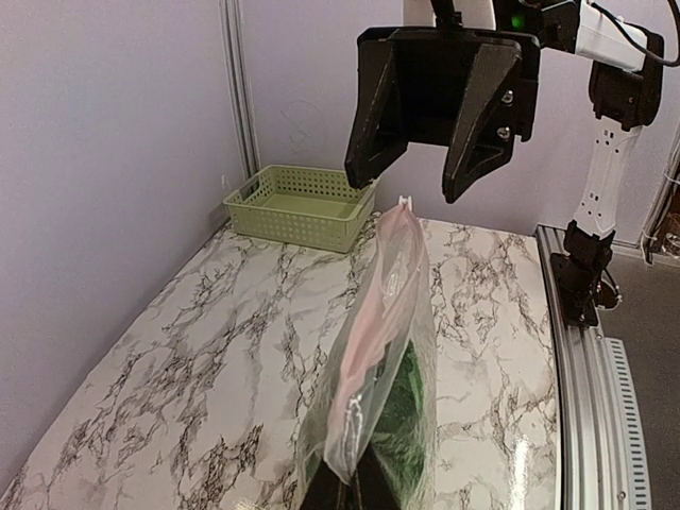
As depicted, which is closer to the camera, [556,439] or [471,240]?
[556,439]

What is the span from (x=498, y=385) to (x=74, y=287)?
0.66 m

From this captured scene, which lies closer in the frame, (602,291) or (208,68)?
(602,291)

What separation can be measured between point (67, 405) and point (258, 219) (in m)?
0.51

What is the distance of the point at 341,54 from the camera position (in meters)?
0.67

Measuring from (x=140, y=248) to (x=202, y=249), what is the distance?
0.16 m

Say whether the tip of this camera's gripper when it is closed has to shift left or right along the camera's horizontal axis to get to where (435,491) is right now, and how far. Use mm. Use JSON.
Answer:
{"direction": "right", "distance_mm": 100}

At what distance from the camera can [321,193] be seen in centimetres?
85.9

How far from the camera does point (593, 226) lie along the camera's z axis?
18.38 inches

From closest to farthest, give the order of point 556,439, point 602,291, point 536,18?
point 536,18 < point 556,439 < point 602,291

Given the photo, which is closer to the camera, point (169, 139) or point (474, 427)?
point (474, 427)

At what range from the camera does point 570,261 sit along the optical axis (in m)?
0.56

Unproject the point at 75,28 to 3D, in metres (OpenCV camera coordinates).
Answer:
(-0.402, -0.347, 0.347)

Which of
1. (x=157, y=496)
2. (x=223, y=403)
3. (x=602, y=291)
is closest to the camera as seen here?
(x=157, y=496)

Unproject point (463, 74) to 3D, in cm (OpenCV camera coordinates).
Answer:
(5.9, -9.4, 15.7)

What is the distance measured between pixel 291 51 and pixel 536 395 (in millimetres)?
804

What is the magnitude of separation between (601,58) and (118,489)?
2.459 feet

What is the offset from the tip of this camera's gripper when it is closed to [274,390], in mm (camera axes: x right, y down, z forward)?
(-100, 123, 373)

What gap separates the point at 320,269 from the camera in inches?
26.39

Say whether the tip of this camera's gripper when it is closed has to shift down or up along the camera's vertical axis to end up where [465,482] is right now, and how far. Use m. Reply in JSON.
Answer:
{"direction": "down", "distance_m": 0.205}

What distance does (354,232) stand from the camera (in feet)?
2.35

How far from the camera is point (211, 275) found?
26.16 inches

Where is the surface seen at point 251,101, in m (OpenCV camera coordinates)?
(-0.234, -0.393, 0.798)

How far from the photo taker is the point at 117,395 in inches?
17.57

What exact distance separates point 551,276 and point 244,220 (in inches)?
25.15

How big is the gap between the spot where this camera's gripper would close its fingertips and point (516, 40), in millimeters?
190

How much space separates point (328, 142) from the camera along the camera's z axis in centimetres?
80.9
